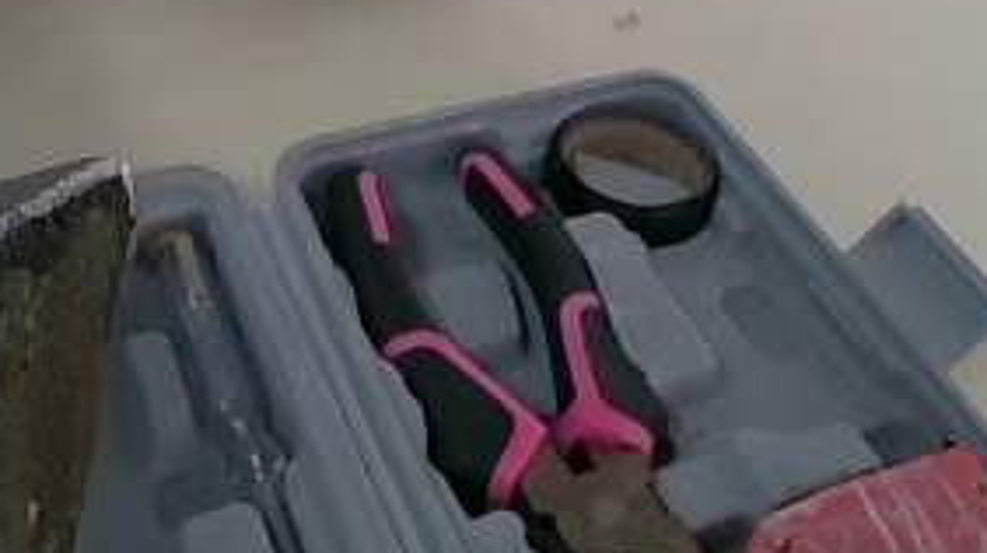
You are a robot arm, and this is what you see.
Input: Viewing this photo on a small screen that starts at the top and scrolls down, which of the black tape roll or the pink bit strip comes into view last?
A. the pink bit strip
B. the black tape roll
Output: A
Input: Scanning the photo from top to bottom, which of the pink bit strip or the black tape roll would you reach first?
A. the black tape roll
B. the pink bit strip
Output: A
